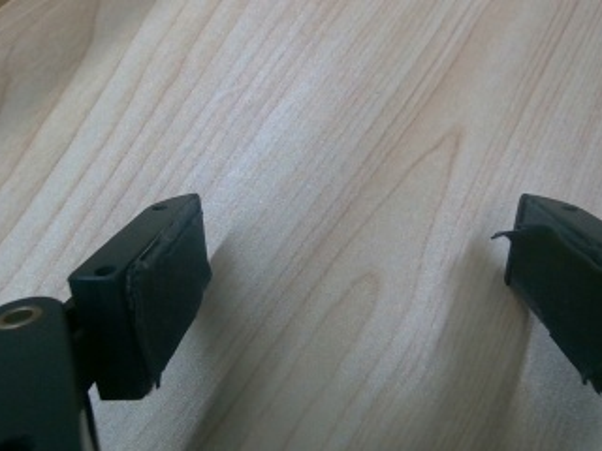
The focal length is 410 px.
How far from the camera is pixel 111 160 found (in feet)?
0.39

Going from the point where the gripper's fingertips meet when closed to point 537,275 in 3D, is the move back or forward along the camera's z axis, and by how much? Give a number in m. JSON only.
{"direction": "back", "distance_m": 0.030}

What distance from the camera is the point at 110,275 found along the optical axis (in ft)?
0.21

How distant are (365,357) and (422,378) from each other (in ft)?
0.04

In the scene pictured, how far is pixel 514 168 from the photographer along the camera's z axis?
0.11 metres

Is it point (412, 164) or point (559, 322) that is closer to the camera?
point (559, 322)

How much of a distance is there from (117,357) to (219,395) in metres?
0.03

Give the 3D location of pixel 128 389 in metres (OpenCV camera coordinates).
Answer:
(-0.028, 0.027, 0.068)

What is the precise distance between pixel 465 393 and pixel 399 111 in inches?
3.04

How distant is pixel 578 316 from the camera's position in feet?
0.23

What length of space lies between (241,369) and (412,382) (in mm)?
40

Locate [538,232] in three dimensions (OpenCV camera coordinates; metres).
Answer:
(0.047, 0.001, 0.078)

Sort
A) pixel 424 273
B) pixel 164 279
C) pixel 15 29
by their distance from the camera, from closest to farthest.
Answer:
pixel 164 279 < pixel 424 273 < pixel 15 29

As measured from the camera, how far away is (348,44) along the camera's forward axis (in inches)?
5.03

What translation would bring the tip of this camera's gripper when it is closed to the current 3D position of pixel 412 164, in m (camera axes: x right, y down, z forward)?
(0.014, -0.019, 0.001)

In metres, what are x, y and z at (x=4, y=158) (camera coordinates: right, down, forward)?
(-0.083, -0.019, 0.120)

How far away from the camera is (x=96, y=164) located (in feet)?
0.39

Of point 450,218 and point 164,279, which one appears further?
point 450,218

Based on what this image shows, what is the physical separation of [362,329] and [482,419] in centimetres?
3.3

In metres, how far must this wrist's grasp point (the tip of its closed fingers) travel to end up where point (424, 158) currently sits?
0.03

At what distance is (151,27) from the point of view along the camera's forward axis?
0.441ft

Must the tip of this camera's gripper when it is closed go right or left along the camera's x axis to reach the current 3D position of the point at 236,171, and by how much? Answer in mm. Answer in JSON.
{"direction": "left", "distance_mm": 35}

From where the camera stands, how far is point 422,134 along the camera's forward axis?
11.5cm

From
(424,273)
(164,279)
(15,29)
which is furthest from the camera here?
(15,29)

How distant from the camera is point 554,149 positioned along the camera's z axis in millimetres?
110

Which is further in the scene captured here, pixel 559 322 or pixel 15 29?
pixel 15 29
